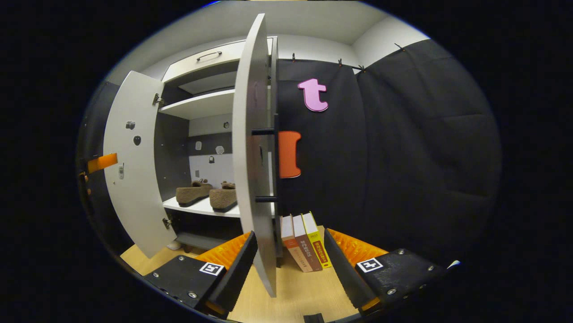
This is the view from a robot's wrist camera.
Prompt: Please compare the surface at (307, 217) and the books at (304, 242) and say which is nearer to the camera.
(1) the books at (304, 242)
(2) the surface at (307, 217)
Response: (1) the books at (304, 242)

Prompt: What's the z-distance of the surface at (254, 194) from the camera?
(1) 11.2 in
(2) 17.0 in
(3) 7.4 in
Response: (3) 7.4 in

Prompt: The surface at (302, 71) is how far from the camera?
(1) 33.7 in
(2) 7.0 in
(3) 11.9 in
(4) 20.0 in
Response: (1) 33.7 in

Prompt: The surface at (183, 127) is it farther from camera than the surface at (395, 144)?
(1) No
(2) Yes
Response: (1) No

